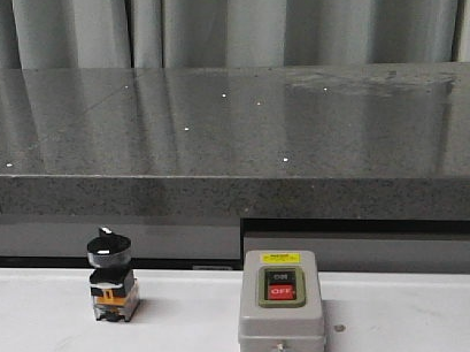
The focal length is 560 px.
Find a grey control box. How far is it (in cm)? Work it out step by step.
Position in the image: (280, 318)
Endpoints: (240, 312), (322, 312)
Size in the image = 322 - 240 = 82 px
Actual size ≈ 5.5 cm
Distance = focal length × actual size / size in the image = 560 × 5.5 / 82 = 37.6 cm
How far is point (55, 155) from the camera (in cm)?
55.9
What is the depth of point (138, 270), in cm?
54.2
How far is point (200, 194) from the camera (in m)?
0.50
